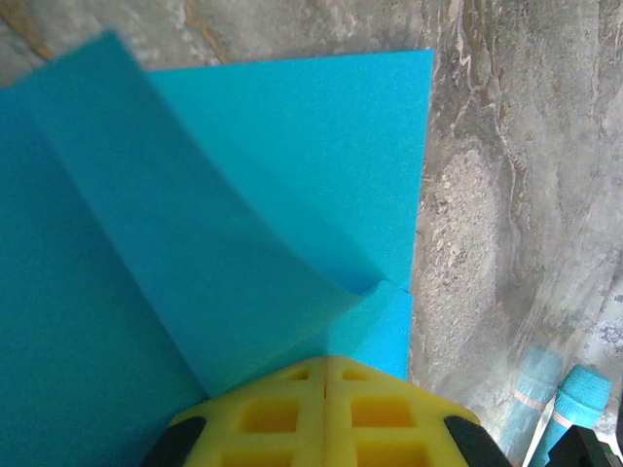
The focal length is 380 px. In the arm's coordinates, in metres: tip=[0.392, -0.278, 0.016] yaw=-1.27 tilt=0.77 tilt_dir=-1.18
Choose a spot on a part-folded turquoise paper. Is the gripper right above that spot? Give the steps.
Part-folded turquoise paper: at (208, 228)
Where the gripper would land: (318, 375)
Error right in the picture ≈ -0.024 m
Error up in the picture ≈ 0.046 m
Picture right, in the arm's axes = (cos(yaw), sin(yaw)) = (cos(-1.27), sin(-1.27)) = (0.296, -0.955)
Picture up, in the arm's axes = (-sin(yaw), cos(yaw)) = (0.955, 0.296)
Move = error right * picture right + error up * picture up = -0.024 * (0.296, -0.955) + 0.046 * (0.955, 0.296) = (0.037, 0.037) m
Goal = tip + move = (0.392, -0.278) + (0.037, 0.037) = (0.429, -0.241) m
Distance to move = sqrt(0.037^2 + 0.037^2) = 0.052 m
Lined up (within 0.02 m)? 0.052 >= 0.02, so no
